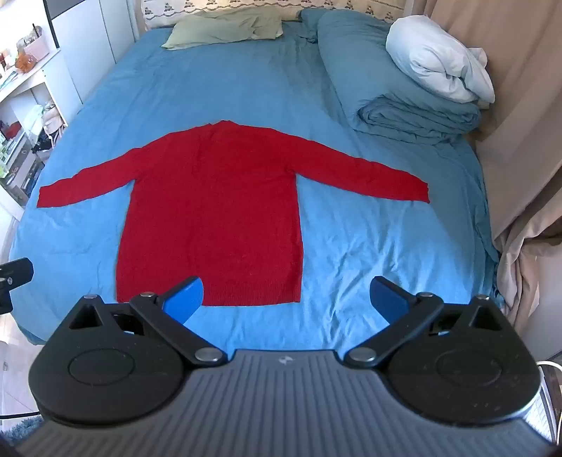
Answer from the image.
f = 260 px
Estimate the real-world distance between the surface at (x=244, y=40) and the surface at (x=202, y=272).
A) 861 millimetres
B) 1360 millimetres
Answer:
B) 1360 millimetres
ok so the surface at (x=412, y=288) and the surface at (x=353, y=222), which one is further away from the camera in this shot
A) the surface at (x=412, y=288)
B) the surface at (x=353, y=222)
Answer:
B) the surface at (x=353, y=222)
Estimate how far from the lens the surface at (x=266, y=284) is.
A) 568 millimetres
B) 805 millimetres
Answer:
A) 568 millimetres
How far off is the surface at (x=353, y=222) from the surface at (x=81, y=268)?
A) 209 millimetres
B) 762 millimetres
C) 399 millimetres
Answer:
B) 762 millimetres
distance from camera to the surface at (x=459, y=291)?
A) 366 millimetres
B) 592 millimetres
Answer:
B) 592 millimetres
